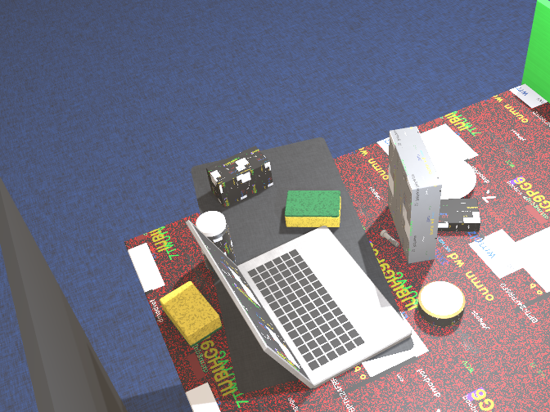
**Question:** Need depth of the can seen at [441, 303] from the camera.
**Answer:** About 4.2 feet

**Question:** What's the depth of the sponge seen at [313, 208] in this frame?
**Answer:** About 4.8 feet

**Question:** Which is closer: the point at [543, 401], the box seen at [240, 176]?
**Answer:** The point at [543, 401]

**Question:** Distance of the point at [367, 133] from camera < 14 feet?
**Answer:** Yes

**Question:** Now determine: the point at [113, 285] or the point at [528, 266], which is farther from the camera?
**Answer:** The point at [113, 285]

